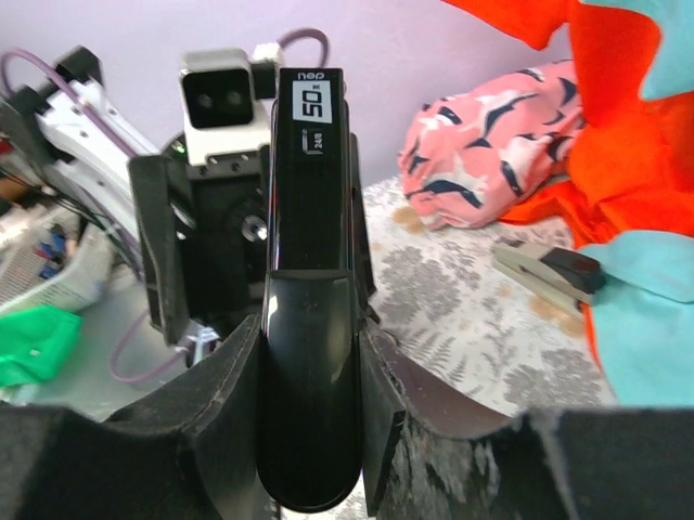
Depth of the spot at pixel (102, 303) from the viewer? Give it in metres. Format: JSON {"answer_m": 0.901}
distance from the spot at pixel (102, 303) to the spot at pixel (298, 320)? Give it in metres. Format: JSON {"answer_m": 0.910}
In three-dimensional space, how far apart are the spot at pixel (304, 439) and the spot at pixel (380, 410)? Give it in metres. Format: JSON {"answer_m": 0.034}
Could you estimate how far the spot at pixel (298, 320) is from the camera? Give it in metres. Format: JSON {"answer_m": 0.129}
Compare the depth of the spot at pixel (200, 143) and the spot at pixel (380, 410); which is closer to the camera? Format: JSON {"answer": "spot at pixel (380, 410)"}
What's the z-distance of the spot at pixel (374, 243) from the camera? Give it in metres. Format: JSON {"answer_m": 0.734}
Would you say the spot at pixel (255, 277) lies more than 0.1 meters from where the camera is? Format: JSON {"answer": true}
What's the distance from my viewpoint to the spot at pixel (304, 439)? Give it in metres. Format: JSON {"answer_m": 0.121}
